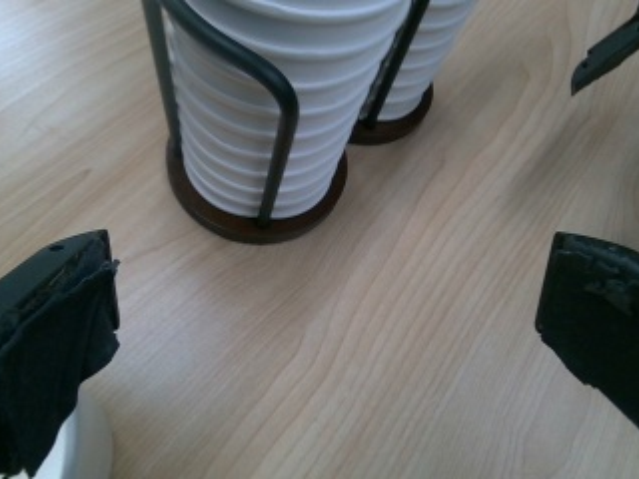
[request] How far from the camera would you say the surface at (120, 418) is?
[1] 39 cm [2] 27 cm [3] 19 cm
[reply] [3]
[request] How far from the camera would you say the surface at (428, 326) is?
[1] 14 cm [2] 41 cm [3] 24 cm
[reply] [3]
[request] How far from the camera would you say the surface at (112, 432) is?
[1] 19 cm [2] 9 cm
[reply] [1]
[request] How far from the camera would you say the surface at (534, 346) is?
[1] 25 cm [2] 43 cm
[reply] [1]
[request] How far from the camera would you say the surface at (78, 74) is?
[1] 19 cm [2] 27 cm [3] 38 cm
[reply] [2]
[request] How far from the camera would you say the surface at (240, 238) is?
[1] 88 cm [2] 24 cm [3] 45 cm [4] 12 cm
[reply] [2]
